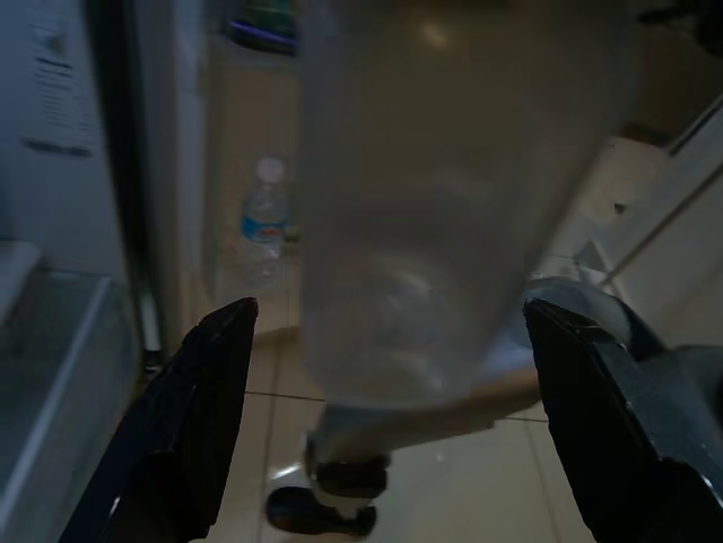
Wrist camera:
What's the distance to the bottle near (264,212) from the camera position (centimetres)? Number only. -> 57.5
Can the hand, opened 10 centimetres, get around the bottle near (264,212)? (Y/N) -> Y
